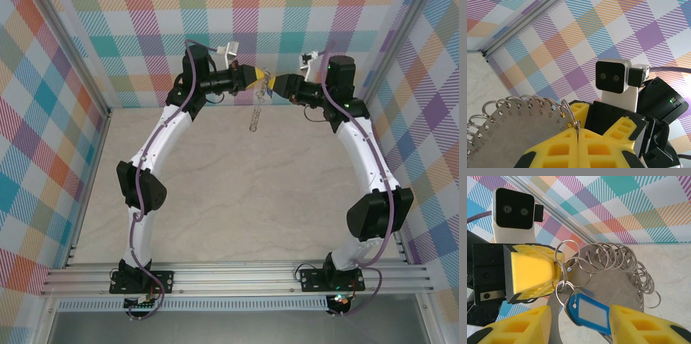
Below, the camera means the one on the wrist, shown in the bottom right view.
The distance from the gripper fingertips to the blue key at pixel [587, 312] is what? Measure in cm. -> about 0.7 cm
